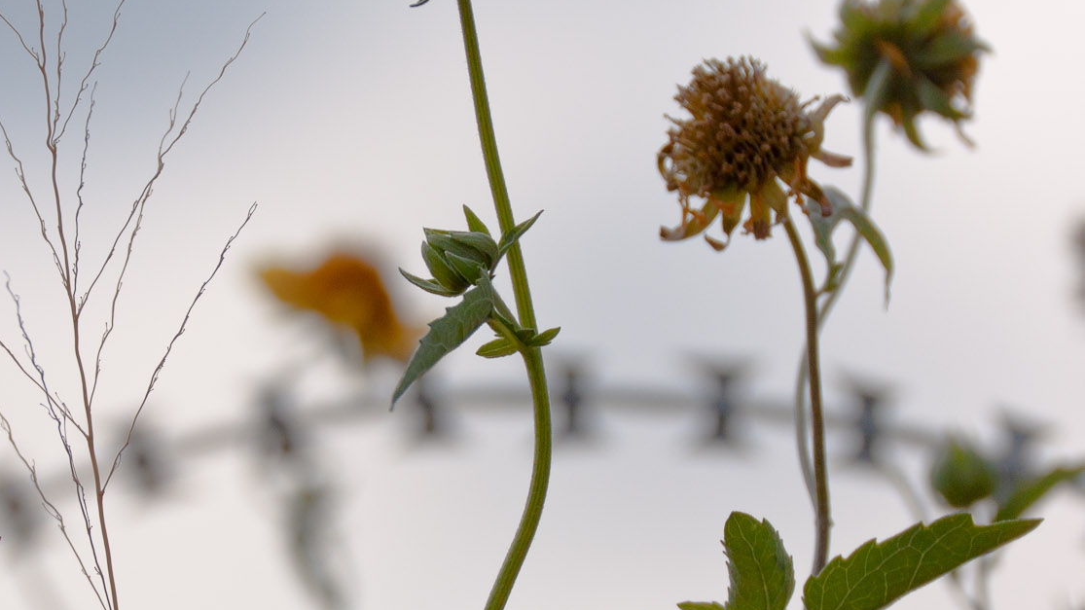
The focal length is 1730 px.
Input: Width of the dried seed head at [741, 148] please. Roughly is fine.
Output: 3cm
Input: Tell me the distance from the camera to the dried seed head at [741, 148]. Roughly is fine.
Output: 34cm
